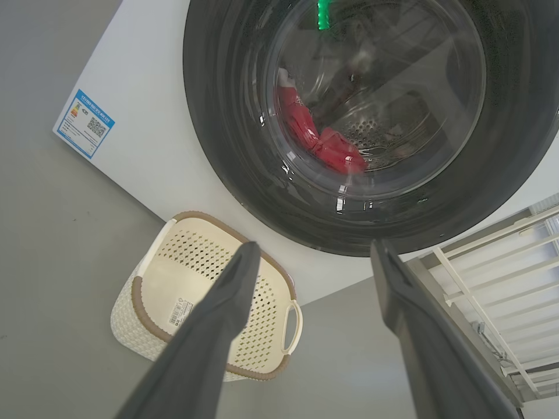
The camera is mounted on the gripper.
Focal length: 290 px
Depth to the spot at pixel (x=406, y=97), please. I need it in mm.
455 mm from the camera.
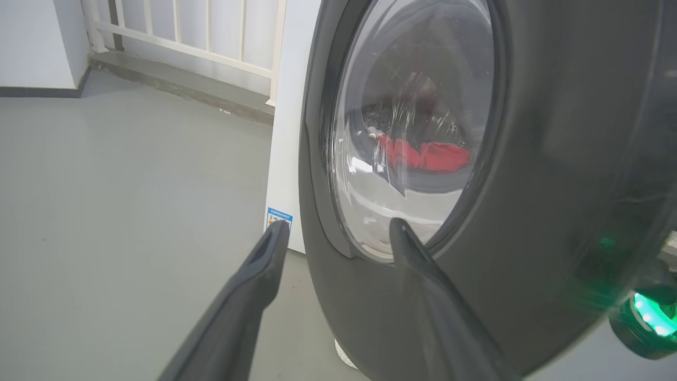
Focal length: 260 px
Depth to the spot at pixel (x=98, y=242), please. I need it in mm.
562 mm from the camera.
